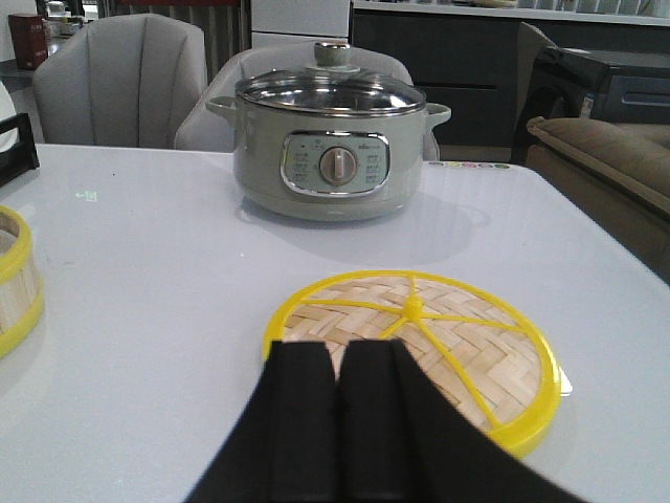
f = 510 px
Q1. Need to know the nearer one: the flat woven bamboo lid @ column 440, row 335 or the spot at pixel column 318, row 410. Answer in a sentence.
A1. The spot at pixel column 318, row 410 is closer to the camera.

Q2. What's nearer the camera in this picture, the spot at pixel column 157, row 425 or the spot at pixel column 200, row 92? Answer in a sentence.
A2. The spot at pixel column 157, row 425 is in front.

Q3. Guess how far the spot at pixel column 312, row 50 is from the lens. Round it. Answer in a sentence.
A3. That's 102 centimeters.

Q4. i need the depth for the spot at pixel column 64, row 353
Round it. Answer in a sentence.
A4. I'd say 39 centimeters.

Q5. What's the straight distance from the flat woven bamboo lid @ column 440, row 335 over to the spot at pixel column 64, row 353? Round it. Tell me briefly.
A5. Close to 28 centimeters.

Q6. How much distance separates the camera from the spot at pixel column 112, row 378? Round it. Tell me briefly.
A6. Roughly 37 centimeters from the viewpoint.

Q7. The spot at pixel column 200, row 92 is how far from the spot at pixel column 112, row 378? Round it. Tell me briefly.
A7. Looks like 110 centimeters.

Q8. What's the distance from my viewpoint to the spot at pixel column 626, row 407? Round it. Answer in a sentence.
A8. The depth is 37 centimeters.

